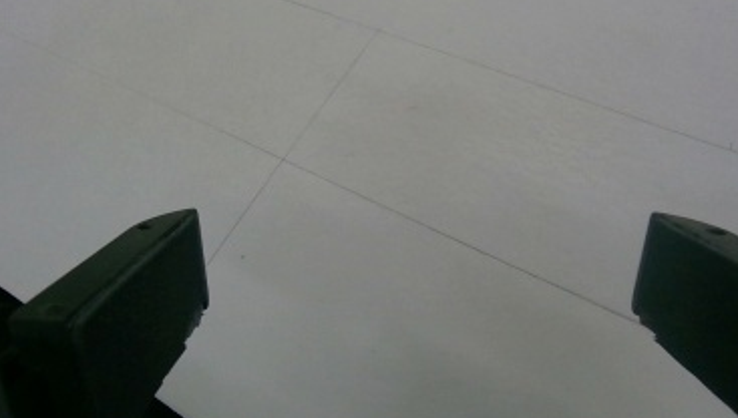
- Which is closer: point <690, 388>, point <67, 107>?
= point <690, 388>
- For this image, is the camera closer to point <266, 282> or not, when compared with point <417, 69>? Write 1 for yes and 0 for no.
= 1
- Tell me the distance from the viewpoint to point <608, 352>. (in cm) Leave out the unit.
= 15.8
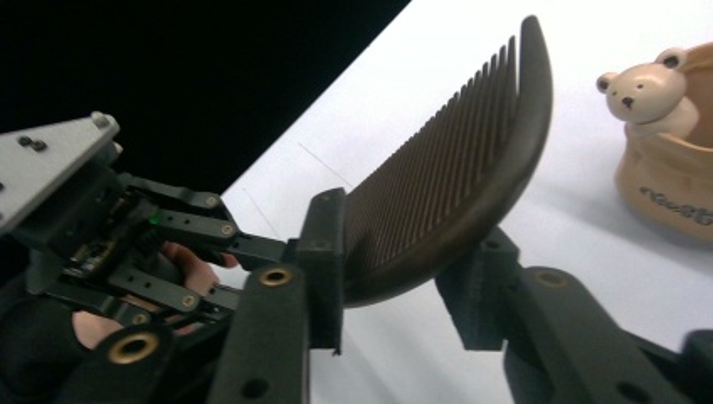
- Which is closer: point <333, 90>, point <387, 110>?
= point <387, 110>
- For this image, is the camera closer to point <311, 83> or not, when compared with point <22, 169>? Write 1 for yes and 0 for no.
= 0
- Tell me the distance from the viewpoint to point <73, 201>. (in cm) Leave out the unit.
= 17.3
